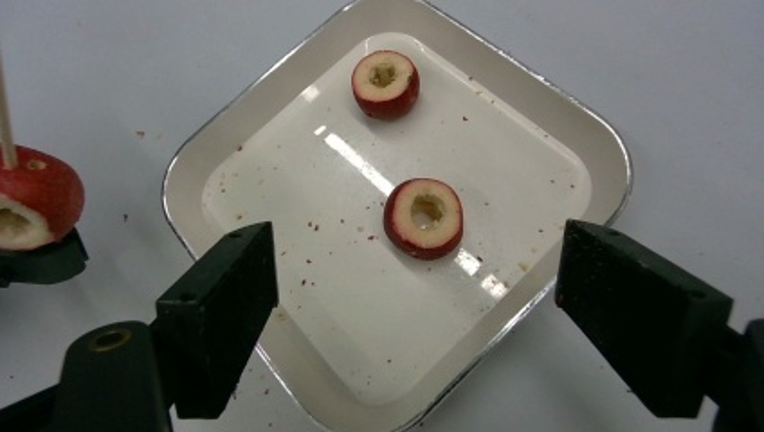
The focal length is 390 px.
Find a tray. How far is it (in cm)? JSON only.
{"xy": [388, 321], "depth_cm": 15.1}
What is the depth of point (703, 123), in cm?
15.7
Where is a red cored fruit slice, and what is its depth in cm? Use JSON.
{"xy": [422, 206], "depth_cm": 15.1}
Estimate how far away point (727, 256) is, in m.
0.140
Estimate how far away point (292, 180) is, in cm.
17.8
